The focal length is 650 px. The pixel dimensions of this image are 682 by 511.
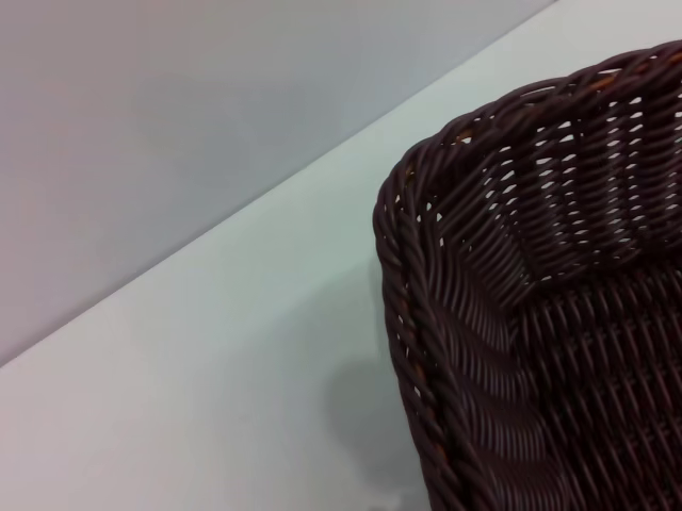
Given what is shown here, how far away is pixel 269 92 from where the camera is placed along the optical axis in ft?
1.251

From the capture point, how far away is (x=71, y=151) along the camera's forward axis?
0.336 meters

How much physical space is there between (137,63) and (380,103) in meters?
0.187

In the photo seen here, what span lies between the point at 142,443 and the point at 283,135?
0.210 metres

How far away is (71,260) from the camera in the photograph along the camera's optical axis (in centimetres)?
39.7

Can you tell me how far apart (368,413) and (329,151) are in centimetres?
19.0

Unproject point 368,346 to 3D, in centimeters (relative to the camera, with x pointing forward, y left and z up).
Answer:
(39.0, -2.1, -5.3)

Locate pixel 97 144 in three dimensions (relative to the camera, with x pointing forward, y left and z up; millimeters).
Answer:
(341, 123, 60)

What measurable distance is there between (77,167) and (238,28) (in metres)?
0.112

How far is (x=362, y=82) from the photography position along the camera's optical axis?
0.421 metres

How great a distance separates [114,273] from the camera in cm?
43.0

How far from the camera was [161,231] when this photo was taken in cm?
42.5

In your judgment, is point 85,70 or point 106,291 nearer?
point 85,70

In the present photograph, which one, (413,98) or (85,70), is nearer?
(85,70)

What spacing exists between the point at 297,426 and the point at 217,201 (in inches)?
6.20

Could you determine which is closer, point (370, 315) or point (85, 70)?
point (85, 70)

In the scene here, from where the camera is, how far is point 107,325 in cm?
44.3

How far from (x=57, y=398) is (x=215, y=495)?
0.135 metres

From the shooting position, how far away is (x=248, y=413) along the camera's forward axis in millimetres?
387

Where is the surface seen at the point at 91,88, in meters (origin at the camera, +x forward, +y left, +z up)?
(0.314, 0.116, 0.081)

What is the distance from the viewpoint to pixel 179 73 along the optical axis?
33.5 cm
